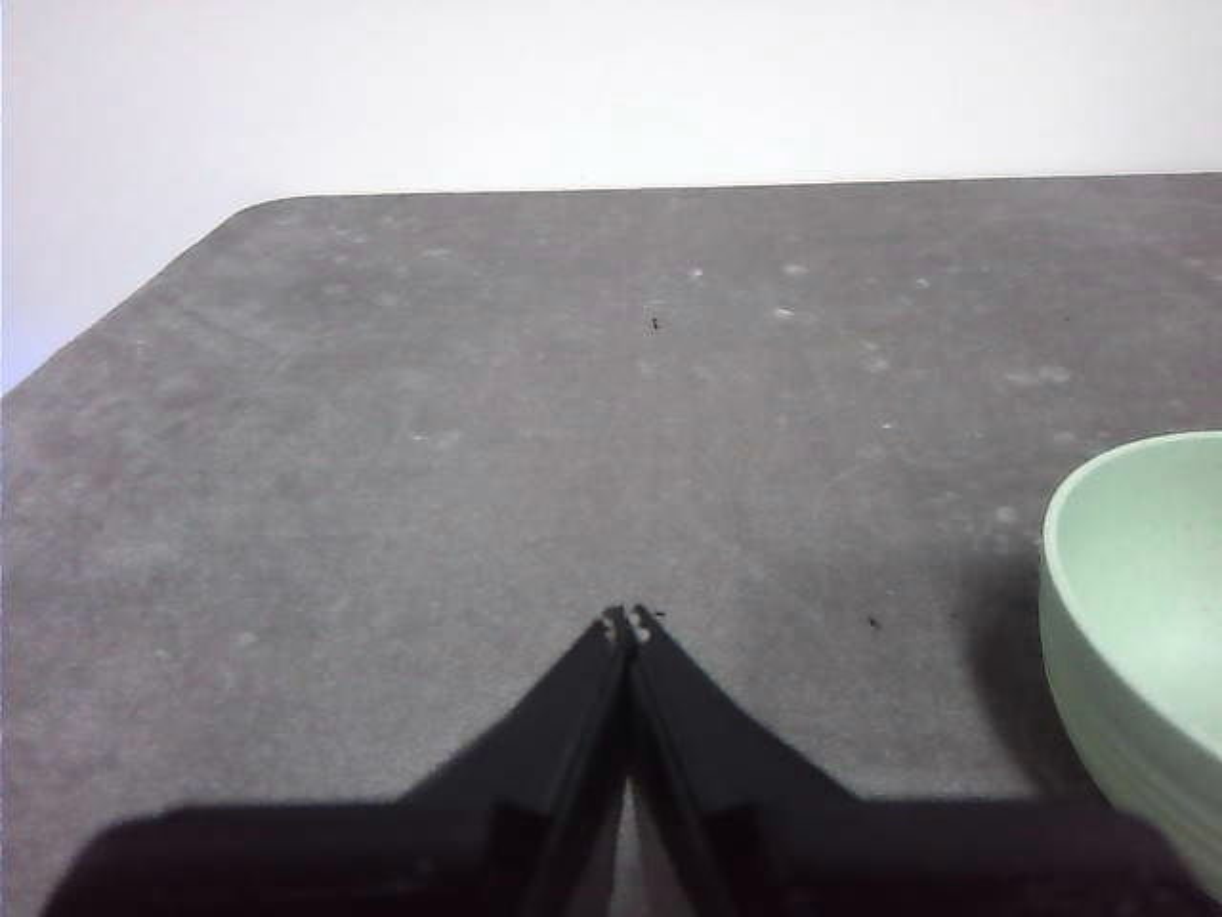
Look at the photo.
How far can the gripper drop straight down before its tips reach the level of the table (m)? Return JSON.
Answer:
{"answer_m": 0.116}
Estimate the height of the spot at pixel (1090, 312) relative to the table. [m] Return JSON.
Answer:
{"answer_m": 0.000}
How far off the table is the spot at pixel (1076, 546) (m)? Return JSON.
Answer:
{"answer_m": 0.055}
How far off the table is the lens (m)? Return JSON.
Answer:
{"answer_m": 0.210}
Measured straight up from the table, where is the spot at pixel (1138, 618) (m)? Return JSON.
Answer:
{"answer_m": 0.023}
